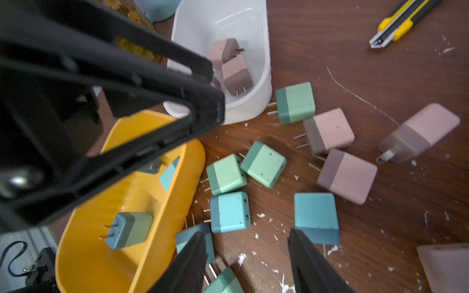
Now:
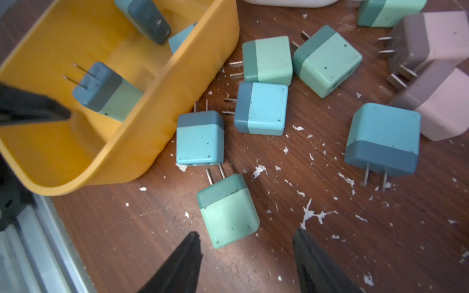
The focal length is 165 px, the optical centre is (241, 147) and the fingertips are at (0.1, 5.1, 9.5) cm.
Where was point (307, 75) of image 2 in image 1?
[254, 178]
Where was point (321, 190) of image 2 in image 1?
[289, 264]
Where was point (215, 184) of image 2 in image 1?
[210, 284]
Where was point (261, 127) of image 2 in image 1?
[230, 230]
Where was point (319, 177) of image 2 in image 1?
[285, 254]
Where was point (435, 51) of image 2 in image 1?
[328, 144]
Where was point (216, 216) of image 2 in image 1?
out of view
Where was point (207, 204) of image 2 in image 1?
out of view
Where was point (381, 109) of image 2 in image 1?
[305, 197]
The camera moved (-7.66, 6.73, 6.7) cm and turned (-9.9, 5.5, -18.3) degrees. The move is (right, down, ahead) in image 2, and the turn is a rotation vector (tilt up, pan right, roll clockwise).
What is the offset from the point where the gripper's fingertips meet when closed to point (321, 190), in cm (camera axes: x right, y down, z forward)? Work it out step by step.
In image 1: (289, 264)
Lens distortion: small
Corrected for the turn = (289, 264) rotated by (9.9, -5.5, 18.3) degrees = (238, 230)
Disparity in x = 238 - 321 = -83 px
Pixels from centre = 238 - 241 = -3 px
Depth = (focal length · move right - pixels from centre · move ahead) / disparity = (165 · (-7.66) - (-3) · 6.7) / (-83) = (-1263.9 - (-20.1)) / (-83) = -1243.8 / (-83) = 15.0 cm
Right of the camera ≈ 7.3 cm
Down from the camera ≈ 3.6 cm
From the fingertips = (right, down, depth) - fingertips = (7.3, 3.6, 15.0) - (0.1, 5.1, 9.5) = (7.2, -1.5, 5.5) cm
Would the fingertips close on that exact spot? no
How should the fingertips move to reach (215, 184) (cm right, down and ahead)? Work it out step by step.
In image 1: (210, 284)
Lens distortion: small
Corrected for the turn = (210, 284) rotated by (9.9, -5.5, 18.3) degrees = (164, 228)
Disparity in x = 164 - 215 = -51 px
Pixels from centre = 164 - 241 = -77 px
Depth = (focal length · move right - pixels from centre · move ahead) / disparity = (165 · (-7.66) - (-77) · 6.7) / (-51) = (-1263.9 - (-515.9)) / (-51) = -748 / (-51) = 14.7 cm
Right of the camera ≈ -2.3 cm
Down from the camera ≈ 3.1 cm
From the fingertips = (right, down, depth) - fingertips = (-2.3, 3.1, 14.7) - (0.1, 5.1, 9.5) = (-2.4, -2.0, 5.2) cm
Would the fingertips close on that exact spot? no
